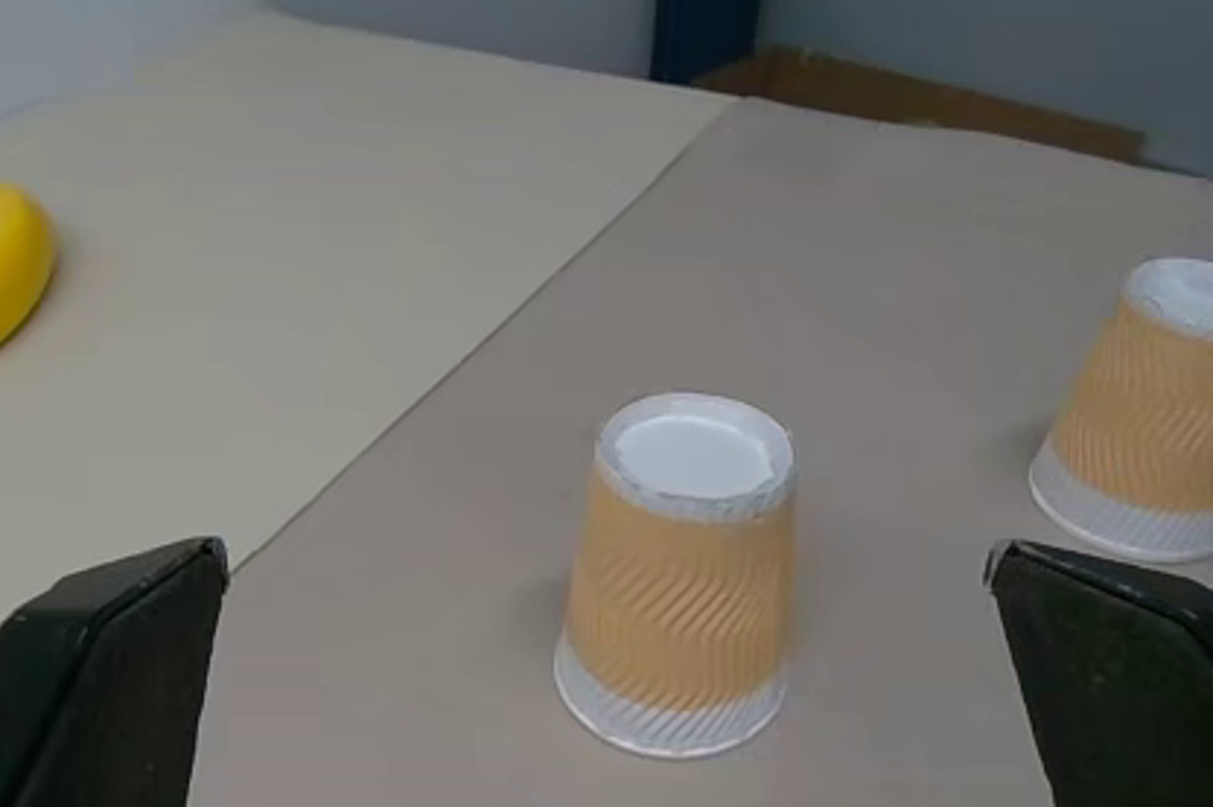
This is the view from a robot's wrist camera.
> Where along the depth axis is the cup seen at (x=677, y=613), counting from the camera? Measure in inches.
I'd say 11.7in.
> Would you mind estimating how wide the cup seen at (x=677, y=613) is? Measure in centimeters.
About 5.8cm.
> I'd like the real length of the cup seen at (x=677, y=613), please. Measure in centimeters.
My estimate is 10.0cm.
